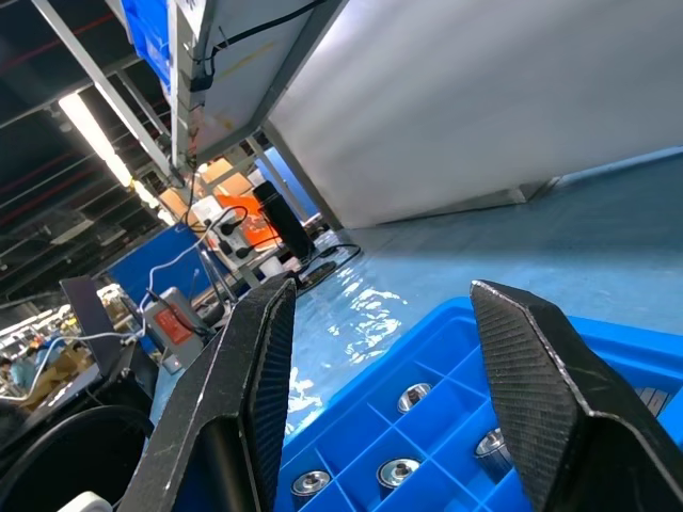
Input: From where the camera stands, is the spot at column 625, row 24 or the spot at column 154, row 324 closer?
Output: the spot at column 625, row 24
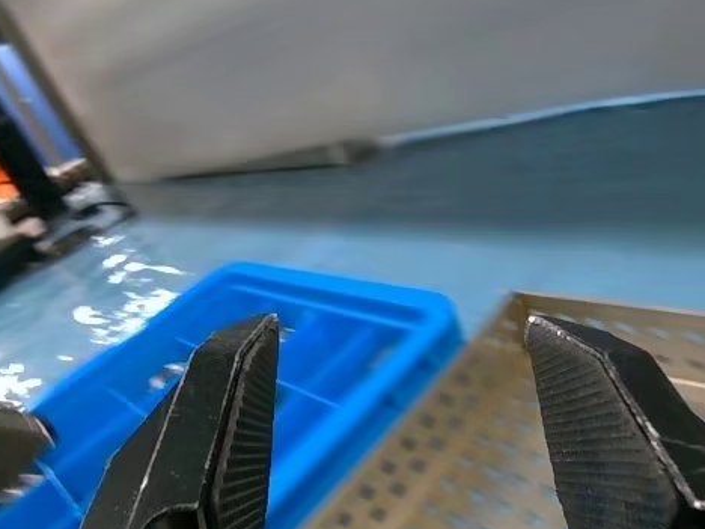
Input: From where the camera stands, is the spot at column 440, row 360 or the spot at column 33, row 247 closer?
Output: the spot at column 440, row 360
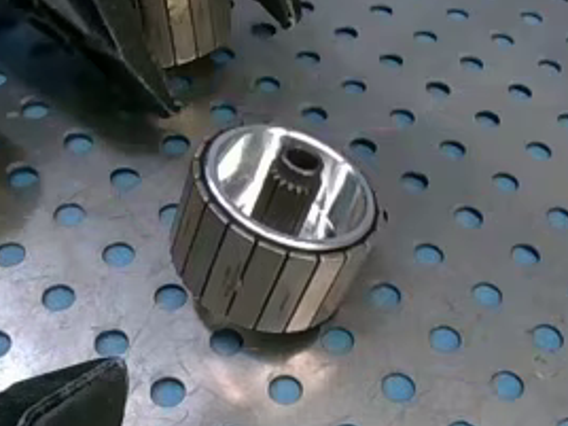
Input: From where the camera stands, is the spot at column 289, row 278 or the spot at column 448, row 77 closer?
Output: the spot at column 289, row 278
